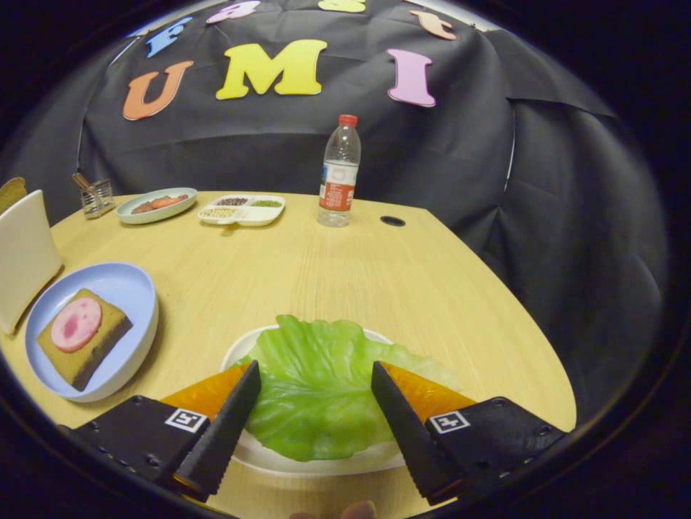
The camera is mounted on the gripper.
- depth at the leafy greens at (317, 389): 130 millimeters
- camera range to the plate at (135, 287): 187 millimeters
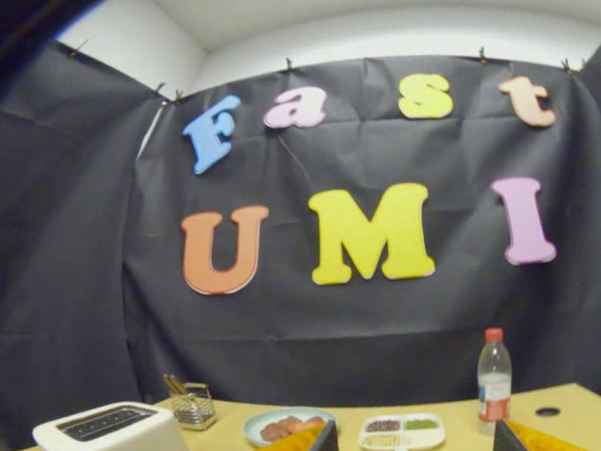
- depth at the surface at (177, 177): 1188 millimeters
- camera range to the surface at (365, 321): 837 millimeters
